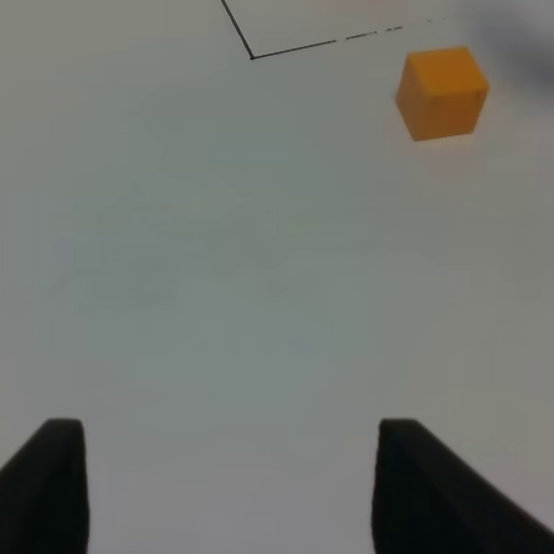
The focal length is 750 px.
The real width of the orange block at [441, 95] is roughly 5.7 centimetres.
